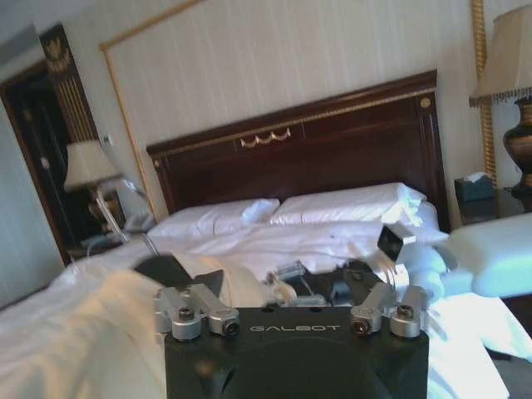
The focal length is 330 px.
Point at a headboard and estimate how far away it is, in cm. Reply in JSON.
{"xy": [370, 136], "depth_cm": 179.4}
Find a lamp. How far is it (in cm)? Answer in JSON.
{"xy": [504, 79], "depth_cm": 125.9}
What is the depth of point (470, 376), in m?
0.61
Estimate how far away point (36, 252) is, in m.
3.31
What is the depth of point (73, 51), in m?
2.60
